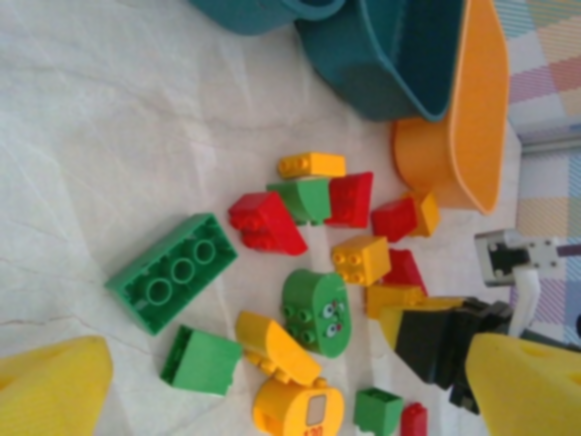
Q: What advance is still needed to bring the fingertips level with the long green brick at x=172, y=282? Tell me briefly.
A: 8.7 cm in the pointing direction.
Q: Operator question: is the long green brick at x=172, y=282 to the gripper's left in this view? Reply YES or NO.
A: YES.
